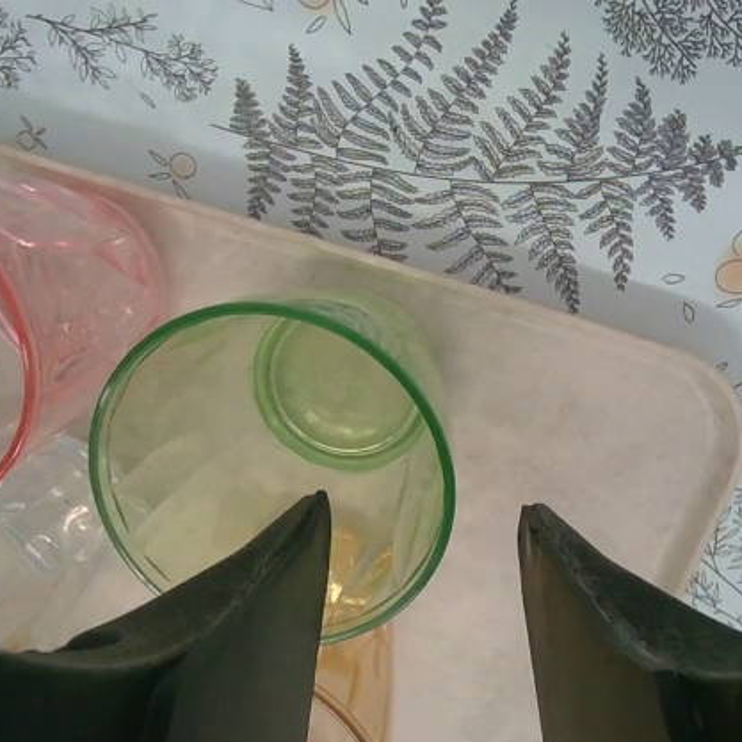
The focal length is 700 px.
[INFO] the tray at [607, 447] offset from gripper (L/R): 2.4 in to the right
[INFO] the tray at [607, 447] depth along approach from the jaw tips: 2.7 in
